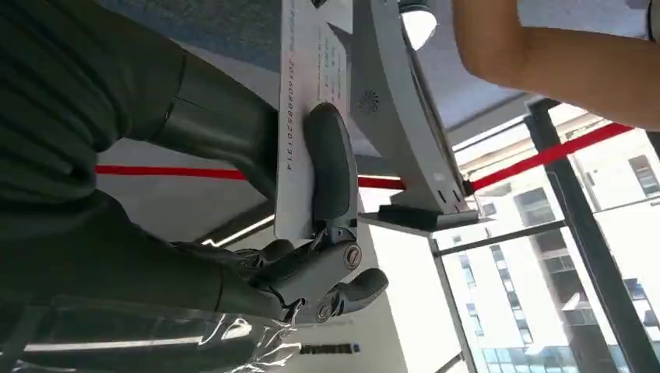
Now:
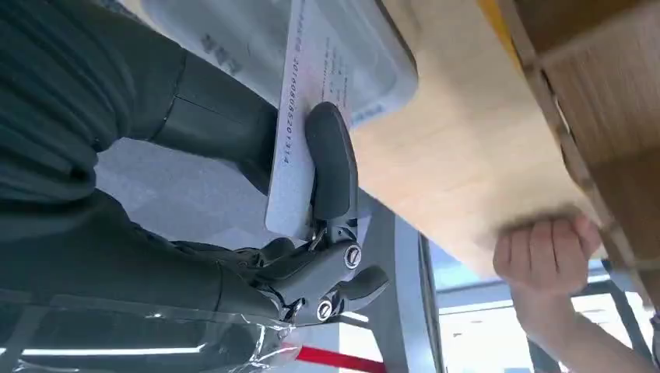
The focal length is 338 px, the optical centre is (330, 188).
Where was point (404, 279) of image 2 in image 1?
[401, 99]
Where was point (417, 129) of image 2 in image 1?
out of view
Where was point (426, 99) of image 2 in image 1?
out of view
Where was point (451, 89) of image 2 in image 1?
out of view
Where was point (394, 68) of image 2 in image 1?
out of view
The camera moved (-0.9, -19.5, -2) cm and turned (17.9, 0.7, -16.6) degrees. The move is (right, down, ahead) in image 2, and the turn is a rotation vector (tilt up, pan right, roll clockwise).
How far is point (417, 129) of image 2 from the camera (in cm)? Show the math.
Same point in image 1: out of view, so can't triangulate
Depth ≈ 24.1 cm
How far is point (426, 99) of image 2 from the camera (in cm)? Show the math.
Same point in image 1: out of view, so can't triangulate
Depth ≈ 21.6 cm
